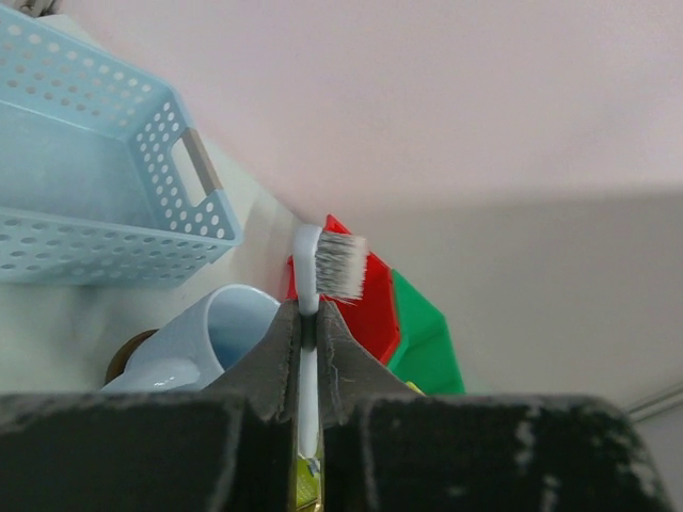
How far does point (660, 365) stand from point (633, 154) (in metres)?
0.447

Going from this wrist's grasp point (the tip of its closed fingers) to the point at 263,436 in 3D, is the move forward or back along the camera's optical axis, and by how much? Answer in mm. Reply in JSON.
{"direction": "back", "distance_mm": 104}

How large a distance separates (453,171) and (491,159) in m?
0.055

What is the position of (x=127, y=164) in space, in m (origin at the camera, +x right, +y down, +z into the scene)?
(-0.226, -0.096, 0.471)

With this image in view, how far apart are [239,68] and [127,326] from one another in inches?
15.40

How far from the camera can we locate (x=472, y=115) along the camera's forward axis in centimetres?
63.3

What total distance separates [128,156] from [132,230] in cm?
21.7

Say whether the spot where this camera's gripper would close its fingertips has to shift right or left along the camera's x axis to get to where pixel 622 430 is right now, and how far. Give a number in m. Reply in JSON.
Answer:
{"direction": "right", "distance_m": 0.029}

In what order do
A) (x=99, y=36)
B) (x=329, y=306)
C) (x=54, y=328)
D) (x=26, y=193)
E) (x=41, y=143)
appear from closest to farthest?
(x=329, y=306), (x=54, y=328), (x=26, y=193), (x=41, y=143), (x=99, y=36)

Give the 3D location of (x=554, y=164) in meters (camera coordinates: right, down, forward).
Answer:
(0.305, -0.131, 0.673)

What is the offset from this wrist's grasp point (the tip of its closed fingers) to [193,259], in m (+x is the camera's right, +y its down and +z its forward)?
(-0.114, -0.016, 0.229)

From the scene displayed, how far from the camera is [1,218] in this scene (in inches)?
9.57

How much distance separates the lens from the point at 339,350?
100 millimetres

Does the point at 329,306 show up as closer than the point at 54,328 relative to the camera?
Yes

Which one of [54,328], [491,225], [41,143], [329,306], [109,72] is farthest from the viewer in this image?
[491,225]

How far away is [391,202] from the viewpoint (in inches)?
27.47

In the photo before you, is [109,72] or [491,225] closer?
[109,72]

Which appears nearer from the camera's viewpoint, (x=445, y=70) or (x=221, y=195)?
(x=221, y=195)

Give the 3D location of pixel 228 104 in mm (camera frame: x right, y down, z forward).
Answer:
(-155, -209, 622)

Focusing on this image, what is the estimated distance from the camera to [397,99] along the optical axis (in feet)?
2.040

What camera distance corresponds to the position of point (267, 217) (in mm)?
640

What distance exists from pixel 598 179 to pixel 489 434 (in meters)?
0.759

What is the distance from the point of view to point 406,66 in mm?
600

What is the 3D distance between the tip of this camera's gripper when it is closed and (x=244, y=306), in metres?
0.179

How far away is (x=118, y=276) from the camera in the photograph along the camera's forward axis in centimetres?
34.9

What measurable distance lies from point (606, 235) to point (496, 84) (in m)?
0.310

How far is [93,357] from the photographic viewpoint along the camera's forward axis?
0.317 m
